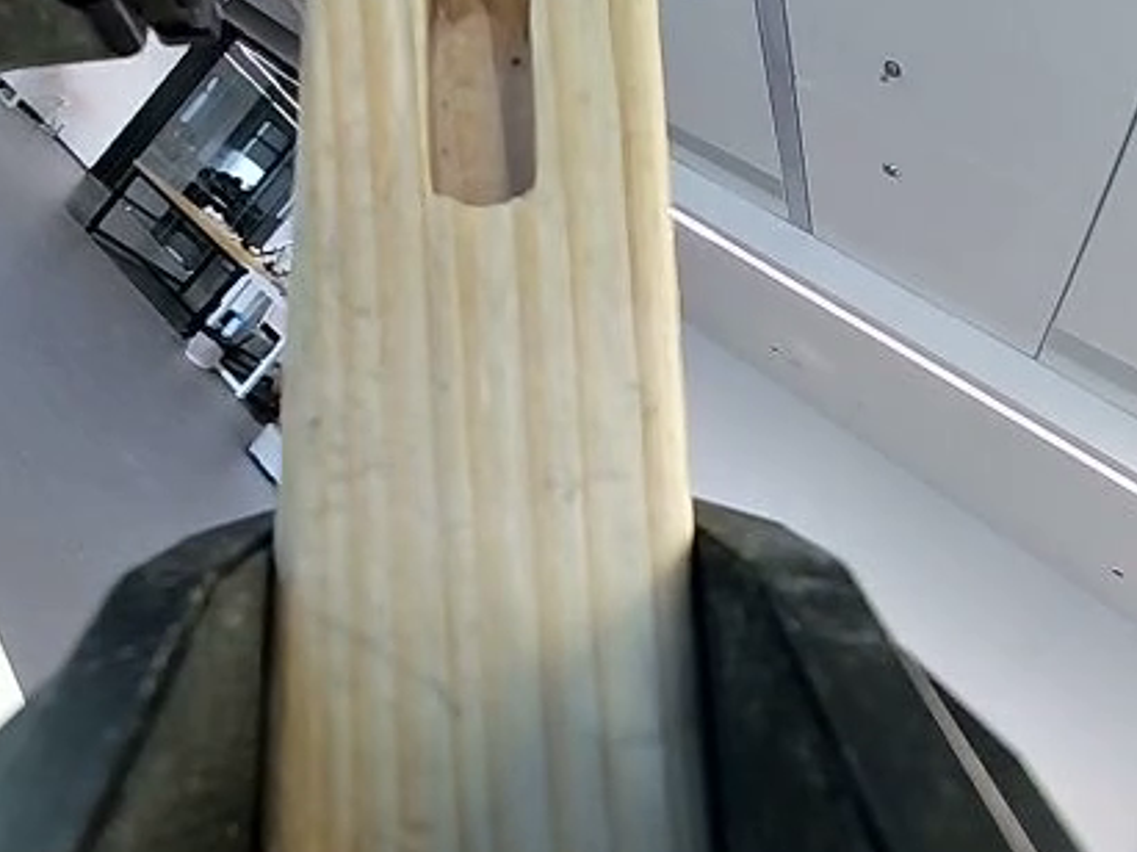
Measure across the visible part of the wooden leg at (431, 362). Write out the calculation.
Actual span ≈ 4.0 cm
Edge pixels: (289, 362), (676, 362)
Span in the image = 676 - 289 = 387 px
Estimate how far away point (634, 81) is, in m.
0.09
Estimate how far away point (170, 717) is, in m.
0.06
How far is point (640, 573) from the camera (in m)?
0.08
